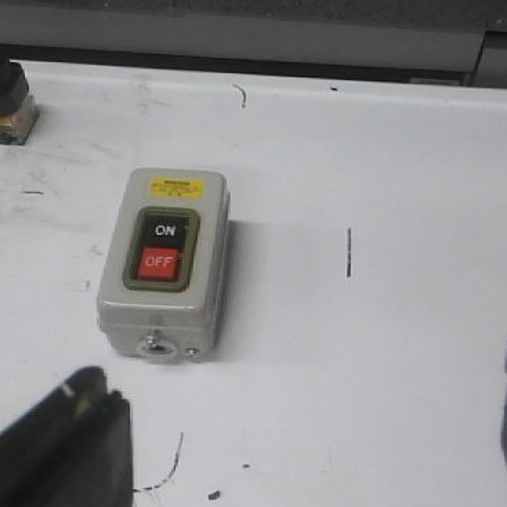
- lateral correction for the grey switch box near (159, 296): Left
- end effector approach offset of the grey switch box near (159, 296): 20.2 centimeters
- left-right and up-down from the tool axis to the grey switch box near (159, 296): Left 7.3 centimeters and down 8.0 centimeters
